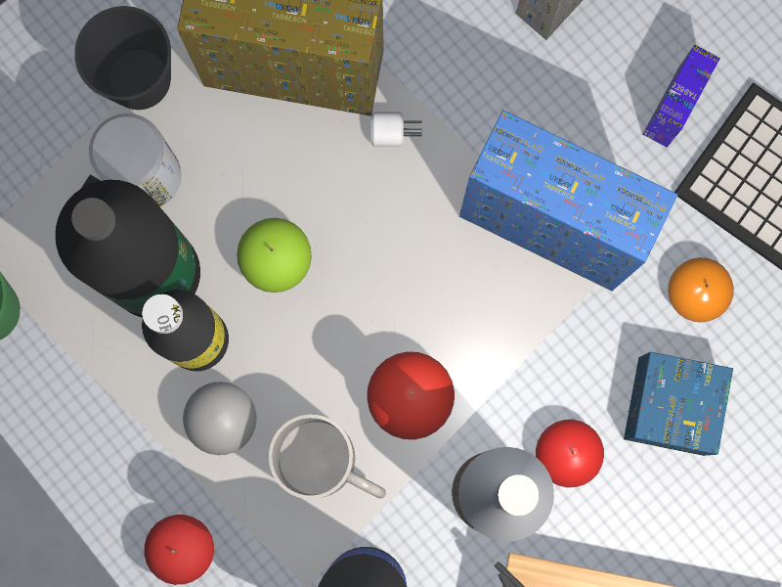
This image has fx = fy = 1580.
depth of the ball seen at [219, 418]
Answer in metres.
About 1.41m

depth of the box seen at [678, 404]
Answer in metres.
About 1.41m

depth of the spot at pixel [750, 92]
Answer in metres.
About 1.50m

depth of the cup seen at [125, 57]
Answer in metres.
About 1.51m

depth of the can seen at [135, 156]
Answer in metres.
About 1.38m

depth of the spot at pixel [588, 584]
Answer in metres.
About 1.37m

